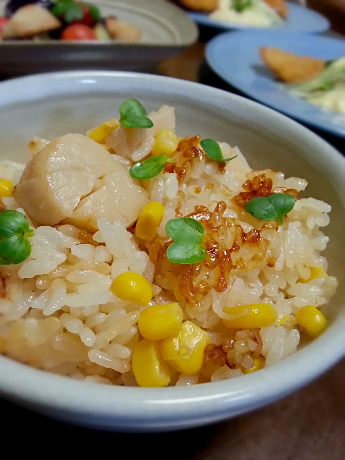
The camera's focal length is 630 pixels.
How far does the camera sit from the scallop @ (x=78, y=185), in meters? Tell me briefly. The camera depth at the scallop @ (x=78, y=185) is 0.127 meters.
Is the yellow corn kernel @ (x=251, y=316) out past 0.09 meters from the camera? Yep
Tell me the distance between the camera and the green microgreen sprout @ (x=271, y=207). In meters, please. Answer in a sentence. In this image, the depth of the green microgreen sprout @ (x=271, y=207) is roughly 0.129 meters.
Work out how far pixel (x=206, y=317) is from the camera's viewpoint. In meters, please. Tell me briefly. Along the camera's viewing axis, pixel (x=206, y=317) is 0.122 meters out.
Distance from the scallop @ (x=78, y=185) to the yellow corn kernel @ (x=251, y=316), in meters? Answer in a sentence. A string stretched from the yellow corn kernel @ (x=251, y=316) to the scallop @ (x=78, y=185) would measure 0.043 meters.
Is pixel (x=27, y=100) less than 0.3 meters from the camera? Yep
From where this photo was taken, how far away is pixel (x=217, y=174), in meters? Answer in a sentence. From where the picture was taken, pixel (x=217, y=174) is about 0.142 meters away.
